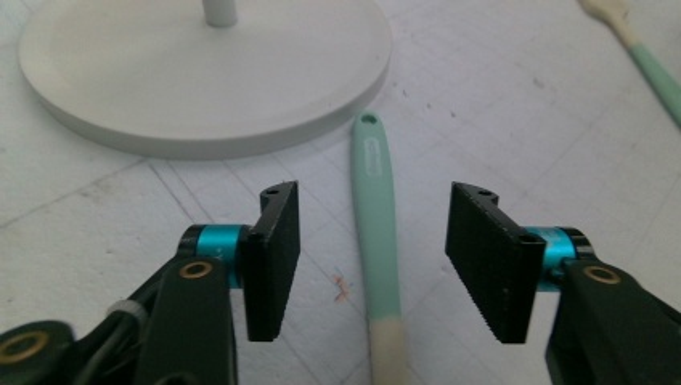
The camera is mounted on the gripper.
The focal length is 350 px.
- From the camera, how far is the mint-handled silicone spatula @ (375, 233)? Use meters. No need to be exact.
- 0.14 meters.
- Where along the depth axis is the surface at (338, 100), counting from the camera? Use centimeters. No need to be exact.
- 17 centimeters.
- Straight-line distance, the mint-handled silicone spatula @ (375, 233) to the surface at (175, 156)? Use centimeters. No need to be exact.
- 9 centimeters.
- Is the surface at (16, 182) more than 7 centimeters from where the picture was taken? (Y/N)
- Y.
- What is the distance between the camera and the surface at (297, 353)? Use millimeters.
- 112 millimeters.
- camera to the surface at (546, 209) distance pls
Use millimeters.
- 157 millimeters.
